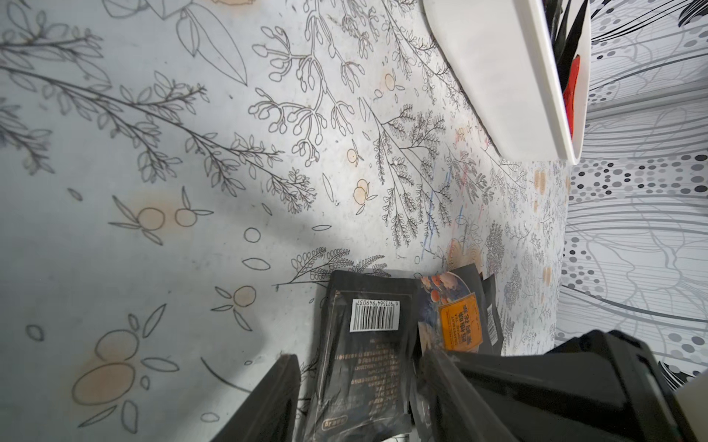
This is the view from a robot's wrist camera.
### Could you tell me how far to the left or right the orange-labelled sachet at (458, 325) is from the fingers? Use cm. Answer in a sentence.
Lining my fingers up with the orange-labelled sachet at (458, 325) takes a sideways move of 7.3 cm to the right.

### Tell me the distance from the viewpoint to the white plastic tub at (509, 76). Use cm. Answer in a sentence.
Measured from the camera, the white plastic tub is 17.7 cm away.

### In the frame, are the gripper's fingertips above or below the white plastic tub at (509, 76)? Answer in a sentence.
The gripper's fingertips appear below the white plastic tub at (509, 76) in the frame.

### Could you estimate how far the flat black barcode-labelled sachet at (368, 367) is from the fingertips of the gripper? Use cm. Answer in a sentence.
The separation between the fingertips and the flat black barcode-labelled sachet at (368, 367) measures 4.8 cm.

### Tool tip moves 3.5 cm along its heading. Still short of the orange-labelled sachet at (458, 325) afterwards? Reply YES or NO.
YES

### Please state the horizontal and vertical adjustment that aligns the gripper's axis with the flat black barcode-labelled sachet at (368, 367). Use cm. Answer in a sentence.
To center the flat black barcode-labelled sachet at (368, 367) on the tool axis, the gripper moves 0.5 cm to the right and 4.0 cm down.

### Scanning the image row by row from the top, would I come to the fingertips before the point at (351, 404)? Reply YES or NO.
YES.

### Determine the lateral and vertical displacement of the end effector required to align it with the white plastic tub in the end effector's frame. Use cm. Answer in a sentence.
The sideways and vertical offset from the gripper's axis to the white plastic tub is 10.8 cm to the right and 9.5 cm up.

